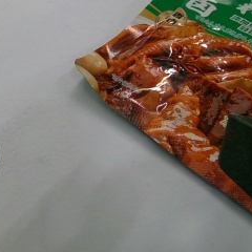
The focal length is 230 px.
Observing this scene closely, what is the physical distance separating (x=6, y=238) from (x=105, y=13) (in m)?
0.200

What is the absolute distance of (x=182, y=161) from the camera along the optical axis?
0.141m

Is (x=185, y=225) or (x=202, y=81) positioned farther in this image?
(x=202, y=81)

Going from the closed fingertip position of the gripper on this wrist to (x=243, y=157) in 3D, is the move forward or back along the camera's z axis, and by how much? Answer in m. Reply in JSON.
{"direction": "back", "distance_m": 0.029}

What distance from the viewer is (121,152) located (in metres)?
0.147

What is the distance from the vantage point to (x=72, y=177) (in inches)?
5.37

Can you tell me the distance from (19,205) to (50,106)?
0.070m

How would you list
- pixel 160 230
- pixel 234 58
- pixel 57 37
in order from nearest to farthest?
1. pixel 160 230
2. pixel 234 58
3. pixel 57 37

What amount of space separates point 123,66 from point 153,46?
2.6cm

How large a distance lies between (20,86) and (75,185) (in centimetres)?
9.0

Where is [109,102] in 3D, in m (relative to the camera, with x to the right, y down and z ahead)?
(-0.011, -0.016, 0.152)

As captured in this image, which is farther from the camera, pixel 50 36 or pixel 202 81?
pixel 50 36

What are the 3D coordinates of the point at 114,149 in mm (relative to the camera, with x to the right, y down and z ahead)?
(-8, 15, 147)

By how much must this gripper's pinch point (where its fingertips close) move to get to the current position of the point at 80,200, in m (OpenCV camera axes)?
(-0.020, 0.041, 0.019)

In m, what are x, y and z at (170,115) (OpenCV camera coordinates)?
(0.027, -0.007, 0.150)

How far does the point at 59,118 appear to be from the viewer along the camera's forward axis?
0.156 meters

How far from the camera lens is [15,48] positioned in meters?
0.186

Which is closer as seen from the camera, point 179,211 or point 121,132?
point 179,211

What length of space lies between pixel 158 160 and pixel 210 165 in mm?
29

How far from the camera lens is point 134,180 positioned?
13.9cm

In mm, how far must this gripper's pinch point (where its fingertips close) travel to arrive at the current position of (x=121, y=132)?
42

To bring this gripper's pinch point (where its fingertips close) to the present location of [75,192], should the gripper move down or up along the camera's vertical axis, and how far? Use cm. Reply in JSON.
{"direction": "down", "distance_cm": 3.7}

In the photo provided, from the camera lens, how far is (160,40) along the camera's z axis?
172 millimetres

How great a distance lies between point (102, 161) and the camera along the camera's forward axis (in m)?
0.143

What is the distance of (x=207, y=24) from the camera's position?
0.184 meters

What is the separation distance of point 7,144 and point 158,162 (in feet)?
0.325

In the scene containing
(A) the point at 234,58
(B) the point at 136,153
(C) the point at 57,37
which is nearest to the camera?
(B) the point at 136,153
